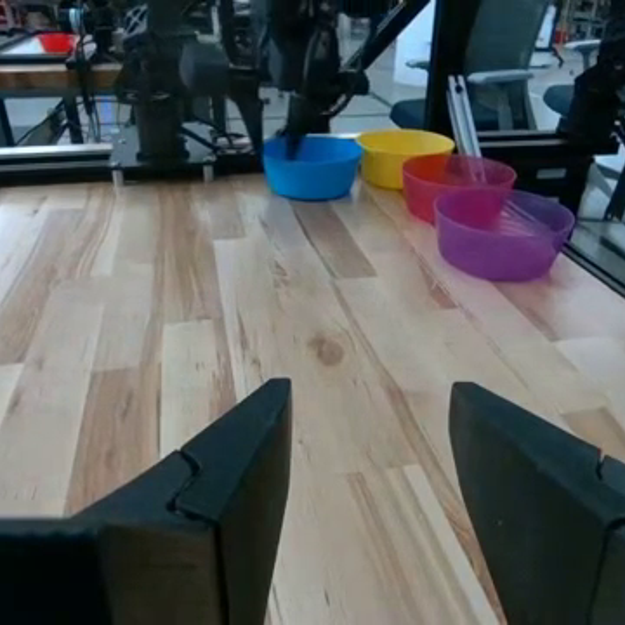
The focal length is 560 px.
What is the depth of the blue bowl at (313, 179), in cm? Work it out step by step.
Actual size ≈ 10.5 cm
Edges: (264, 168), (356, 168)
Size in pixels = 356 − 264 = 92 px
Depth = focal length × actual size / size in pixels = 560 × 10.5 / 92 = 63.9 cm
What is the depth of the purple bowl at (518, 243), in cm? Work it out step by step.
Actual size ≈ 10.7 cm
Edges: (438, 234), (570, 234)
Size in pixels = 570 − 438 = 132 px
Depth = focal length × actual size / size in pixels = 560 × 10.7 / 132 = 45.4 cm
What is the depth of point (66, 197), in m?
0.65
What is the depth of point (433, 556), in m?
0.25
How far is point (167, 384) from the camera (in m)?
0.35
